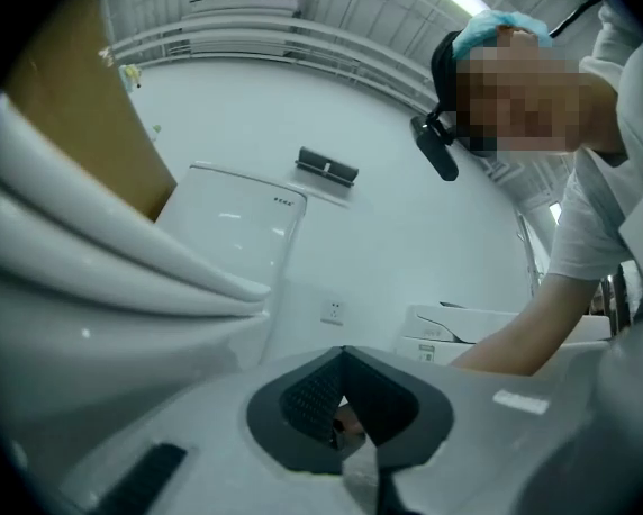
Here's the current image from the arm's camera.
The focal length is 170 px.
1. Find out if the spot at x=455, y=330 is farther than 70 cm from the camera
nope
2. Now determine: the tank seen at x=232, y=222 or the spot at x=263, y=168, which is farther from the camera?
I'd go with the spot at x=263, y=168.
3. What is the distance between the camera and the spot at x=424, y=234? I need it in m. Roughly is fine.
It's about 0.84 m away.
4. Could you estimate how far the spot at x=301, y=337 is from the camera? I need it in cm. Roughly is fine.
I'd estimate 56 cm.
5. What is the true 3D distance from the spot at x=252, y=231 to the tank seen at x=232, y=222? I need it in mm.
Around 54 mm.
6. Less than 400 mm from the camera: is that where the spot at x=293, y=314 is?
nope
